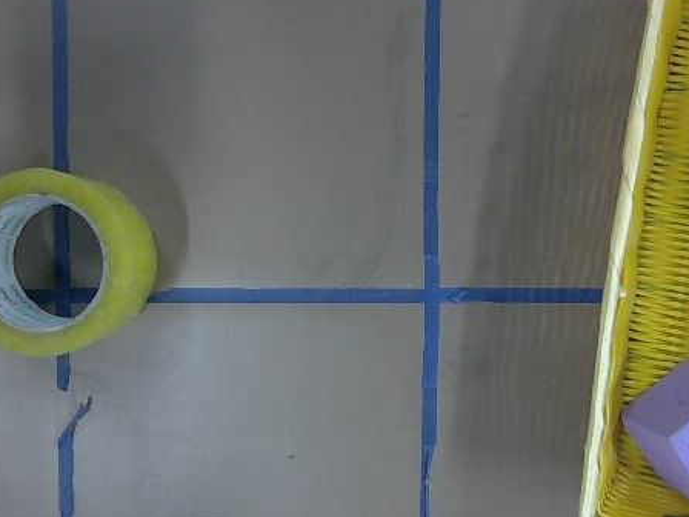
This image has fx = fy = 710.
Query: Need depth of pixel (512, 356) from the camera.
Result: ~47 centimeters
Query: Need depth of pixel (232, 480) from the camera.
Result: ~48 centimeters
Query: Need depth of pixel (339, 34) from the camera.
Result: ~47 centimeters
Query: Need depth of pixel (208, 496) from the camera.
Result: ~48 centimeters
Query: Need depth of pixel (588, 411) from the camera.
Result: ~47 centimeters
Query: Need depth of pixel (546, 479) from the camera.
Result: ~47 centimeters
